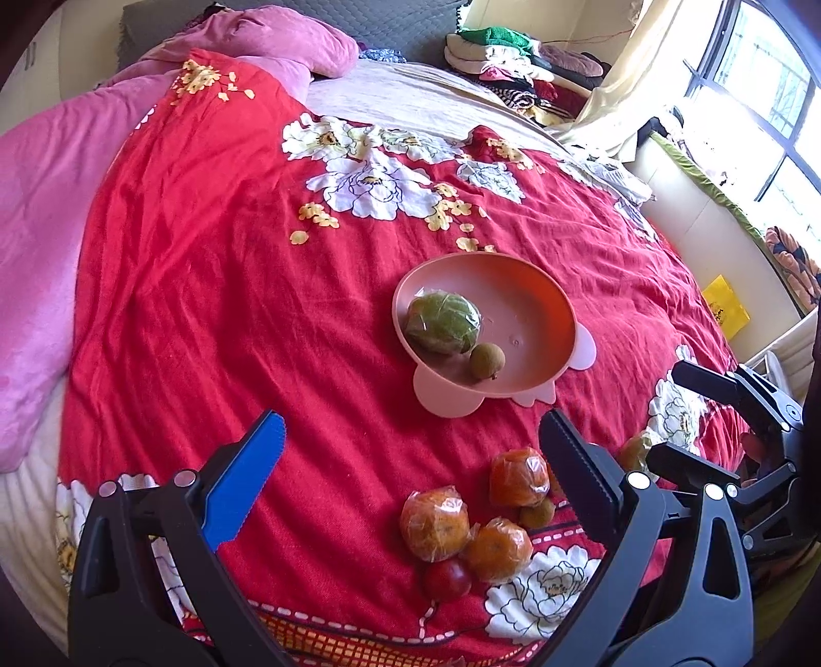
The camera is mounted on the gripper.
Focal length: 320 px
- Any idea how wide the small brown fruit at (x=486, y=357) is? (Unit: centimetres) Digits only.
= 2.6
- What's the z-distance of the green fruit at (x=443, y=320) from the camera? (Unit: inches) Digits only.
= 8.4
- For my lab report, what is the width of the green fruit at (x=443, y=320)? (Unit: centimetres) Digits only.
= 5.1
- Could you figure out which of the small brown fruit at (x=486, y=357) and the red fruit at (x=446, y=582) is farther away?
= small brown fruit
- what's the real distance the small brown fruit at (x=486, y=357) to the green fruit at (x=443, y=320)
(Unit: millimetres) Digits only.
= 40
